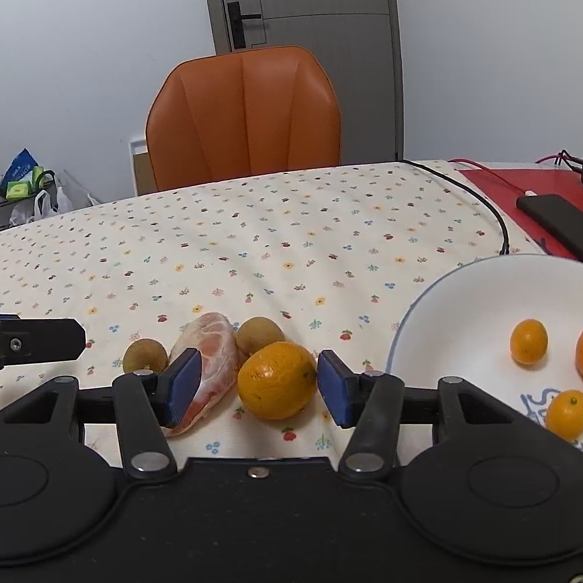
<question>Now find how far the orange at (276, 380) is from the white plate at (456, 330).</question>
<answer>about 10.1 cm</answer>
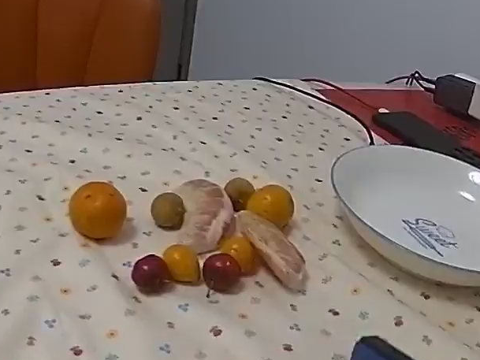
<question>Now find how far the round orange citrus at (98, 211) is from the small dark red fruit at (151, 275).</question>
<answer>about 6.8 cm</answer>
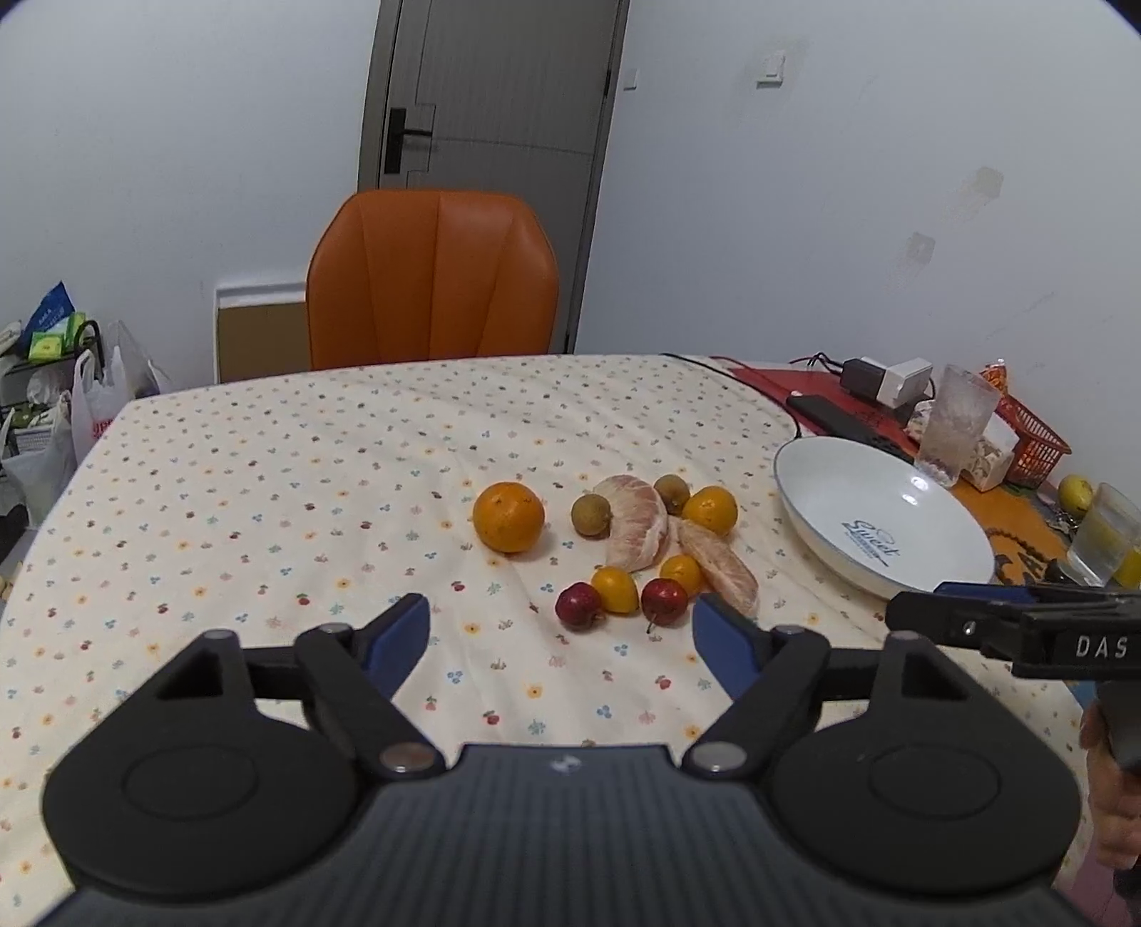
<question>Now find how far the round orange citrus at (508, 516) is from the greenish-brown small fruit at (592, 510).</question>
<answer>about 6.0 cm</answer>
